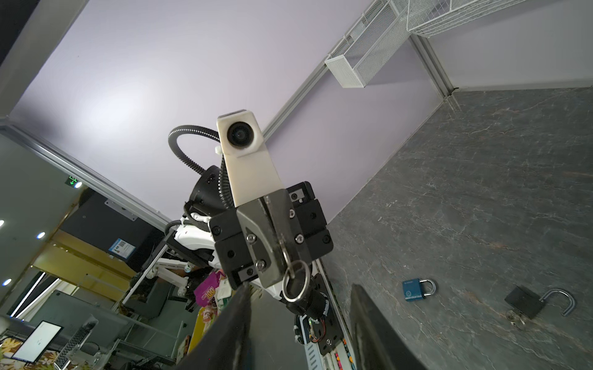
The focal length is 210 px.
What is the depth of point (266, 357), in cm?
62.1
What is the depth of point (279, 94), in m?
0.679
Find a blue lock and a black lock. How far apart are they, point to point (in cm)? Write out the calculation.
Blue lock: at (412, 289), depth ≈ 42.9 cm
Black lock: at (522, 298), depth ≈ 31.2 cm
Difference in the image plane ≈ 11.1 cm
Depth difference = 42.9 - 31.2 = 11.7 cm
Distance = √(difference in the image plane² + depth difference²) = √(11.1² + 11.7²) = 16.1 cm
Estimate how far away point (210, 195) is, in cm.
25.0
